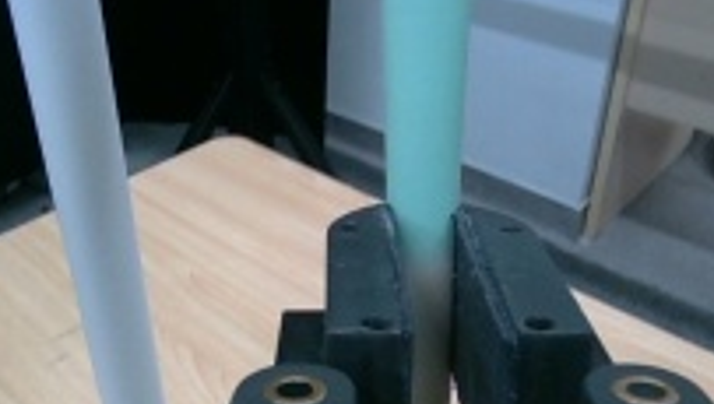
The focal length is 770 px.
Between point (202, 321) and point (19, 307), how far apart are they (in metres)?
0.136

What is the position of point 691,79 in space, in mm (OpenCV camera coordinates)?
(607, -223, 1389)

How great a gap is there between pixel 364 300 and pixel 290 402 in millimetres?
17

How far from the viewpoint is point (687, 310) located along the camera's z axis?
1.463 metres

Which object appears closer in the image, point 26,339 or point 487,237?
point 487,237

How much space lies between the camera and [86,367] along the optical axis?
1.649ft

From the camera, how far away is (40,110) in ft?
0.568

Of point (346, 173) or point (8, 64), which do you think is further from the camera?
point (346, 173)

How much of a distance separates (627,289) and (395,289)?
153.9 cm

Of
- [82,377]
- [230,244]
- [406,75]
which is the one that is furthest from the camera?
[230,244]

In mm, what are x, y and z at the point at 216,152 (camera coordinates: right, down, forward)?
(-137, -48, 750)

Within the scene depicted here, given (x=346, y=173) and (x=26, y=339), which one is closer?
(x=26, y=339)

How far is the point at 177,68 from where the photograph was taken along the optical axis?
186.7 centimetres

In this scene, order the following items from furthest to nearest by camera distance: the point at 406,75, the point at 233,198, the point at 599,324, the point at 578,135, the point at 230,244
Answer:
the point at 578,135 > the point at 233,198 > the point at 230,244 > the point at 599,324 > the point at 406,75

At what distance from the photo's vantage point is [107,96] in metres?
0.178

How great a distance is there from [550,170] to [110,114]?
1.517m

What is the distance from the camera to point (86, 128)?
0.176m

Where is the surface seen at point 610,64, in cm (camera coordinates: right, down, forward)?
(47.6, -25.7, 144.0)

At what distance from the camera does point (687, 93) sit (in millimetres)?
1402

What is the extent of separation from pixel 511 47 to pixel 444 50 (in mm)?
1519

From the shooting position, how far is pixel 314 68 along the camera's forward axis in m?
1.680

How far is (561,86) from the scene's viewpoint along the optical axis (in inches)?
59.84

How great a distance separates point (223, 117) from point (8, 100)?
449 mm
